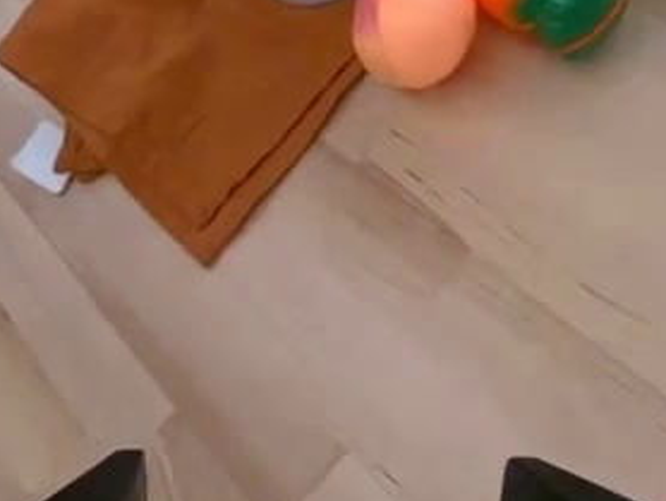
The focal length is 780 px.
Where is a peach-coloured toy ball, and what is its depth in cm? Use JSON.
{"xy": [418, 10], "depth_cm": 30.6}
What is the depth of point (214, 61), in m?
0.411
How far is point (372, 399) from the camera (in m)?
0.315
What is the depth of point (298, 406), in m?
0.332
